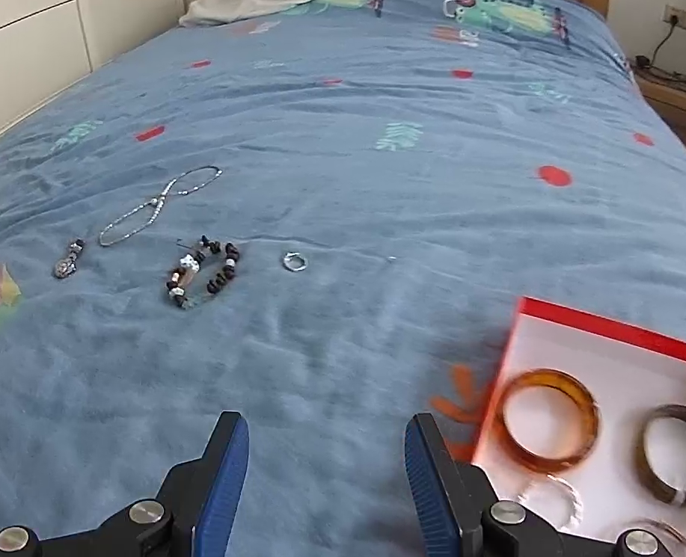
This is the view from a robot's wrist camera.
1. Say the depth of the bed at pixel <390, 133>.
573 mm
2. Distance of the small charm at pixel <68, 261> from the lens?
403 mm
3. Which is the closer of the two, the open box at pixel <634, 354> or the surface at <542, 492>?
The surface at <542, 492>
4. Guess how far the surface at <345, 146> is from the lens.
541 mm
5. Does the surface at <334, 272> or the surface at <190, 494> sit farther from the camera?
The surface at <334, 272>
6. Tell me how far into the scene the surface at <251, 455> sits, measured from the camera.
259 mm
